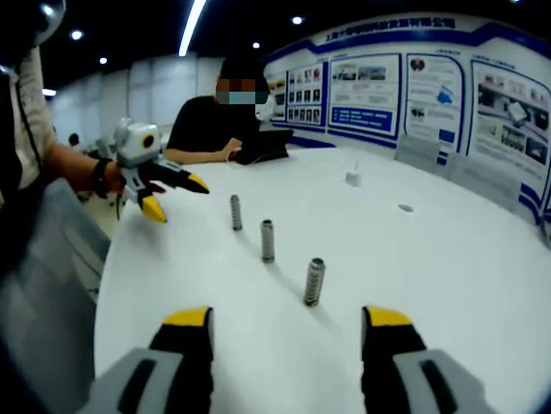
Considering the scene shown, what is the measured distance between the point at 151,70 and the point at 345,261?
4607 mm

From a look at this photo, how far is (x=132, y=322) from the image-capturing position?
15.0 centimetres

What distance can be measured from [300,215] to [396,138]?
2147 mm

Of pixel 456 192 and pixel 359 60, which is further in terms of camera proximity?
pixel 359 60

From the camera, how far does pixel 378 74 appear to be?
1.80 metres

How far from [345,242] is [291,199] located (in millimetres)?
178

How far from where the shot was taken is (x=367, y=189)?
19.89 inches

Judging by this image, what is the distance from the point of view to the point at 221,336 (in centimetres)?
15.5

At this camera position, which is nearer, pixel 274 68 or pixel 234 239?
pixel 234 239

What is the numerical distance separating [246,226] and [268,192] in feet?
0.51

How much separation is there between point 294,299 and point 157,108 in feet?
14.32

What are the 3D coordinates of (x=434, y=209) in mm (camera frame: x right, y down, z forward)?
(400, 4, 396)

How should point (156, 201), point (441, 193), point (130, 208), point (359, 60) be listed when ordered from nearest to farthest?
point (156, 201) < point (130, 208) < point (441, 193) < point (359, 60)

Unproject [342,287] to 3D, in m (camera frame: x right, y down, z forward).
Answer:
(0.076, 0.092, 0.212)

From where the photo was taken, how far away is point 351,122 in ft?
7.92

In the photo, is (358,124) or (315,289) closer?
(315,289)

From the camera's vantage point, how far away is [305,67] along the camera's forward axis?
285.4cm

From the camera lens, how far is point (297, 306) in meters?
0.19

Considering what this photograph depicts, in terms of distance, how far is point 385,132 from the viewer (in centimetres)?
198.9

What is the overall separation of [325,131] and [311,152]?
87.45 inches

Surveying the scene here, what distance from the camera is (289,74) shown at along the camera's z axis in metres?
3.29

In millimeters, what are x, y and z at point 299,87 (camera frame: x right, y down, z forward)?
(387, -2132, 3149)

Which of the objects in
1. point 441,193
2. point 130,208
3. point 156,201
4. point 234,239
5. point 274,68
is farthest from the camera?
point 274,68
